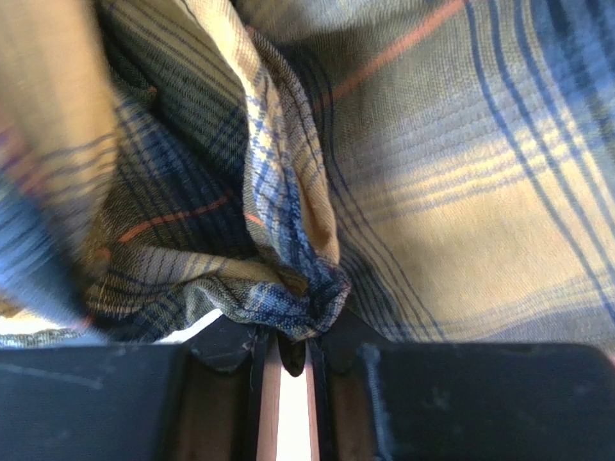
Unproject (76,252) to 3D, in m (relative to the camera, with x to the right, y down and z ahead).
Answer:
(-0.069, 0.007, 0.120)

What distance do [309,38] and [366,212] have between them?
0.171 feet

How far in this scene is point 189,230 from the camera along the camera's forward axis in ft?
0.418

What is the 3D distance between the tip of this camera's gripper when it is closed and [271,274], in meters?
0.036

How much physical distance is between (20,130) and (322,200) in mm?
84

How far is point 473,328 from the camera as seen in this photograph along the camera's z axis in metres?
0.129

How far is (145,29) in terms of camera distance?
11.6cm

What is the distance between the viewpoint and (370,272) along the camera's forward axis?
0.135 m

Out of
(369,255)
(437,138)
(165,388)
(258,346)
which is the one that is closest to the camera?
(165,388)

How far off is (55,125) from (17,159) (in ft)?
0.045

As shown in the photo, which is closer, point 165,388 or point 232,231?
point 165,388

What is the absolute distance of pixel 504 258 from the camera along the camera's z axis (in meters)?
0.114

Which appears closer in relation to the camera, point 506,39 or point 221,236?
point 506,39

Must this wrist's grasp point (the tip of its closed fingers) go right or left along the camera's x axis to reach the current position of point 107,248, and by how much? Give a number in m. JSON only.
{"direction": "left", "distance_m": 0.057}

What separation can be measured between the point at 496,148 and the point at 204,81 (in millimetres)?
80

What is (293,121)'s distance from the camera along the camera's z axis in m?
0.110

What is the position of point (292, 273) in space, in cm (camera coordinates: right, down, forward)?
(-0.4, 1.1, 11.0)

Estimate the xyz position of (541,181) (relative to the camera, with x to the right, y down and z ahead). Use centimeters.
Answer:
(5.6, -1.2, 10.1)

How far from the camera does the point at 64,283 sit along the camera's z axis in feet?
0.388

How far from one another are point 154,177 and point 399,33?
0.261 feet

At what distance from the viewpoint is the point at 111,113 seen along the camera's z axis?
0.119 metres

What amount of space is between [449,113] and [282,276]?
60 mm

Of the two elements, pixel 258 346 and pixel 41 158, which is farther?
pixel 41 158

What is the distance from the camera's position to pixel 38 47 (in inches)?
4.25

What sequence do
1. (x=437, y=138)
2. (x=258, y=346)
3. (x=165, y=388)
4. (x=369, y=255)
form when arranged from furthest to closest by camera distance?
(x=369, y=255) → (x=437, y=138) → (x=258, y=346) → (x=165, y=388)

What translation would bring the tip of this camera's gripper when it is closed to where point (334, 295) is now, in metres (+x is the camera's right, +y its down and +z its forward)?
(0.012, 0.001, -0.039)
